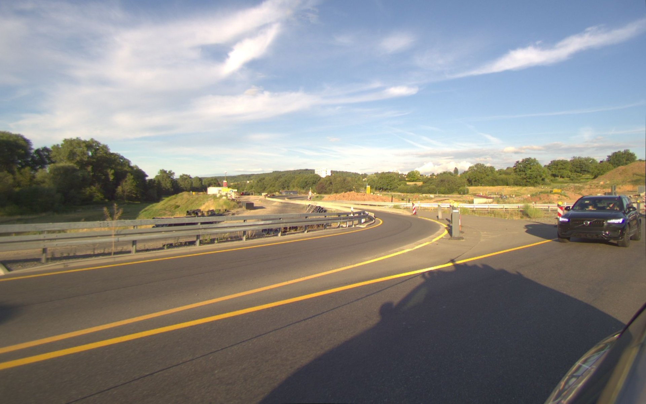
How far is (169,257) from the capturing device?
8780mm

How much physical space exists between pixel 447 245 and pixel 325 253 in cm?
452

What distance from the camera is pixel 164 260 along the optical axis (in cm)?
846

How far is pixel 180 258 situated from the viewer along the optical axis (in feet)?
28.4

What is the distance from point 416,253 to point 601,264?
13.9 ft

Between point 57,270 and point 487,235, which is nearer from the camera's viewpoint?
point 57,270

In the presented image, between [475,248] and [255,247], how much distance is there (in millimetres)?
7088

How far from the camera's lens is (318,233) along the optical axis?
1509 cm

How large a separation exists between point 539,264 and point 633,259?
120 inches

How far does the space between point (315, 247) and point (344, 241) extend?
75.6 inches

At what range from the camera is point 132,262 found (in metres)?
8.05

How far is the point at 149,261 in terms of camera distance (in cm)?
827

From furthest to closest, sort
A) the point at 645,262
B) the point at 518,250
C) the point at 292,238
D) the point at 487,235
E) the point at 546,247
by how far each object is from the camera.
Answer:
the point at 487,235, the point at 292,238, the point at 546,247, the point at 518,250, the point at 645,262

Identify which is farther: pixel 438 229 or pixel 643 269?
pixel 438 229

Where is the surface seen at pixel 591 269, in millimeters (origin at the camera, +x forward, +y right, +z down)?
(7364, 6018, 1519)

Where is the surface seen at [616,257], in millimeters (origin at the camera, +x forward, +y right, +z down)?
(8893, 7919, 1527)

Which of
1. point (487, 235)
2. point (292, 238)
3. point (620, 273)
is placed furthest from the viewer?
point (487, 235)

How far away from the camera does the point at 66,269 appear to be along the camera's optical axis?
722 centimetres

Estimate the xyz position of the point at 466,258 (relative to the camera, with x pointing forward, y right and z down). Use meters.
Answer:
(8.83, 3.92, 1.53)

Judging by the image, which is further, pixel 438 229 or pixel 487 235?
pixel 438 229

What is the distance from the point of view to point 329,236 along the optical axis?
1427 centimetres

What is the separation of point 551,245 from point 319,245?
796cm

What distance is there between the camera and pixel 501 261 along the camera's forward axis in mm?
8432
